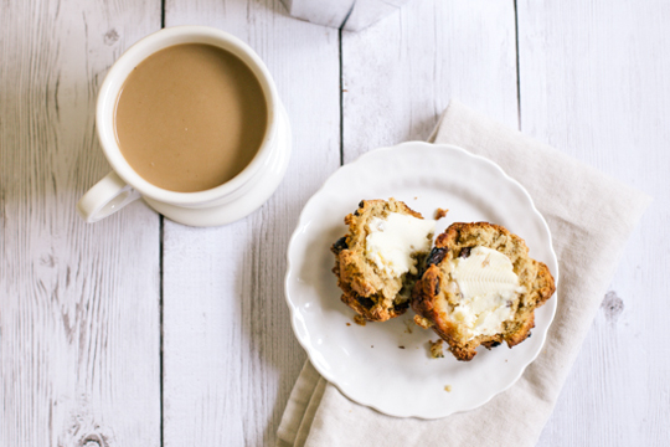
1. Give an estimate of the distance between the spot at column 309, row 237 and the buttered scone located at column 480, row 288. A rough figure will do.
114 mm
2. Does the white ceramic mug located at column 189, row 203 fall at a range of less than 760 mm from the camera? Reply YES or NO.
YES
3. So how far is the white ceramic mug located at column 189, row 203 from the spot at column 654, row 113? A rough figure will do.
345 mm
